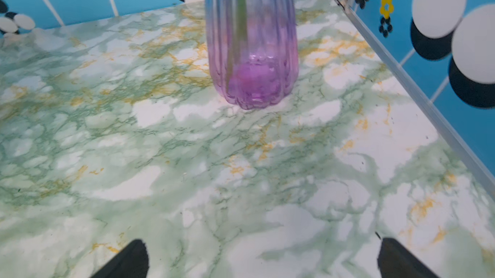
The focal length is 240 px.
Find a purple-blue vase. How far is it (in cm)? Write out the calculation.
Pixel: (251, 25)
Opposite edges: (204, 7), (293, 0)
Size in pixels = √((293 - 204)² + (7 - 0)²) = 89 px
Real size ≈ 8.5 cm
Depth = focal length × real size / size in pixels = 240 × 8.5 / 89 = 22.9 cm
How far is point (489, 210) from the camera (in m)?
0.219
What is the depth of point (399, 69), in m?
0.388
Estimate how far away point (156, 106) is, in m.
0.299
